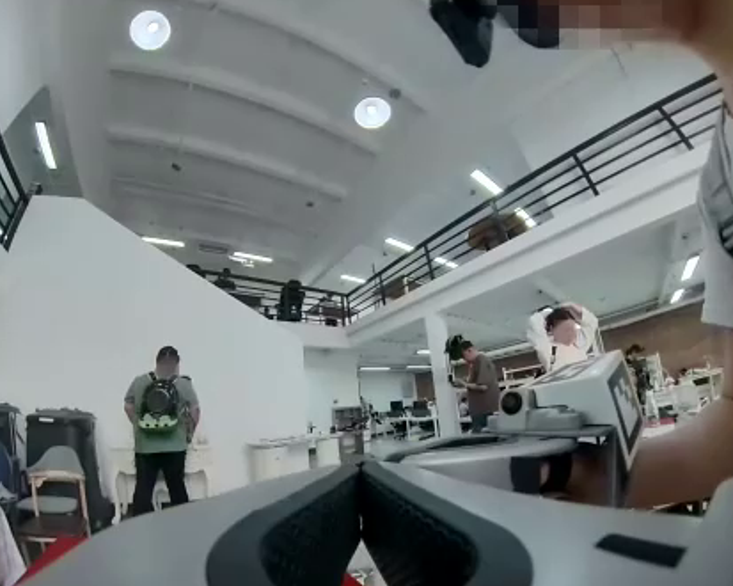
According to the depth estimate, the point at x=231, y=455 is 2.2 meters from the camera.
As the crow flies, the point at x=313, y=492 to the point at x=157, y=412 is 2.4 meters.
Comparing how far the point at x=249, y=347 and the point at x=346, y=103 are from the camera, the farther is the point at x=346, y=103.
